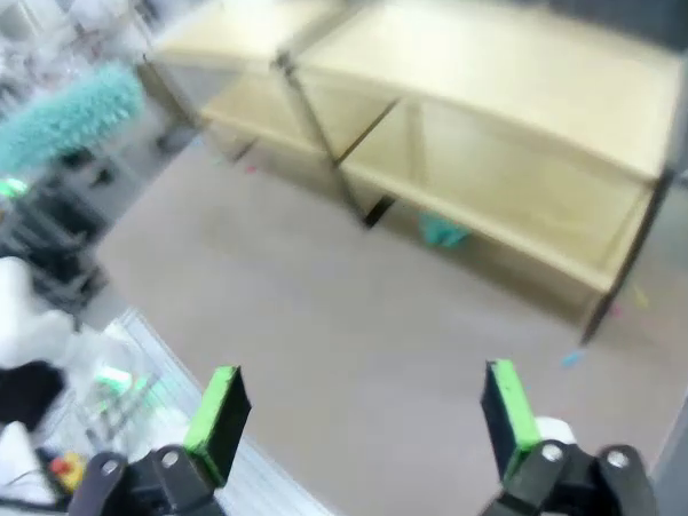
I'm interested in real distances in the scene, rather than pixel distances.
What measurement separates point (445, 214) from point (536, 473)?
0.439m

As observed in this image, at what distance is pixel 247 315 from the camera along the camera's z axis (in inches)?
27.29

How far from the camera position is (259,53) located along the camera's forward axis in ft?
1.588

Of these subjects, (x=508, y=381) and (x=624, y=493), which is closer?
(x=624, y=493)

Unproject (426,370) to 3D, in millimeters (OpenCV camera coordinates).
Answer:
(115, 156, 555)

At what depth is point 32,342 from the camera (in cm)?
62.3

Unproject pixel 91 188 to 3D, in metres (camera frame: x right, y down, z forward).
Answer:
(-1.924, -0.541, 2.710)

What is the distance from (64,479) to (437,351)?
884mm

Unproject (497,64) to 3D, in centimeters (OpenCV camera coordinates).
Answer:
(14.6, -18.6, 34.7)

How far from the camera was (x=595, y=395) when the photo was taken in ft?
1.497

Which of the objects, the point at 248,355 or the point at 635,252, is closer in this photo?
the point at 635,252

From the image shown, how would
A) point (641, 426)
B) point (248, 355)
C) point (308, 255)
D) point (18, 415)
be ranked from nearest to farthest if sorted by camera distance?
point (641, 426) → point (248, 355) → point (308, 255) → point (18, 415)

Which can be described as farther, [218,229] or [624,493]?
[218,229]

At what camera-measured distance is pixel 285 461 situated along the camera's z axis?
0.543 m

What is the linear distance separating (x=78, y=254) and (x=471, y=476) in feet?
7.484

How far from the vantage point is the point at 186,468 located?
0.085 meters

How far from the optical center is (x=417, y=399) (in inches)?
21.10

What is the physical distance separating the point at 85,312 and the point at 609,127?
2.564 meters

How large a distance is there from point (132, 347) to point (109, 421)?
19.8 centimetres

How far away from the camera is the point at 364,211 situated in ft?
2.414

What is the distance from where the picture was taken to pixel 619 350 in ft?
1.552

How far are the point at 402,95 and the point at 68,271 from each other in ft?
7.775

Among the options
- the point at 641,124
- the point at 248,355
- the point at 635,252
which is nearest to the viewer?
the point at 641,124
